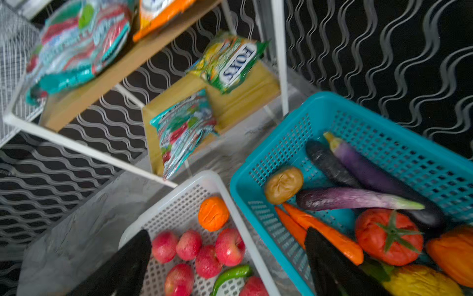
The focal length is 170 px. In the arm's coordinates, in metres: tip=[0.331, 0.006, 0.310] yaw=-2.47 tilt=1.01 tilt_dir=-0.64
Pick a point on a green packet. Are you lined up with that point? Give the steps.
Green packet: pixel (230, 61)
Spot straight below the gripper: (277, 237)
Offset right in the picture: about -0.032 m
Offset up in the picture: about 0.284 m
Picture right, in the arm's axes = (cos(yaw), sin(yaw)) = (cos(-2.47), sin(-2.47)) = (-0.783, -0.622)
Picture up, in the arm's axes = (-sin(yaw), cos(yaw)) = (0.622, -0.783)
Move = offset right * picture right + offset up * picture up = -0.032 * (-0.783, -0.622) + 0.284 * (0.622, -0.783) = (0.202, -0.202) m
New position = tip + move = (0.331, 0.006) + (0.202, -0.202) = (0.533, -0.196) m
Length of the move = sqrt(0.202^2 + (-0.202)^2) = 0.286 m
Lined up (within 0.02 m)? 0.286 >= 0.02, so no
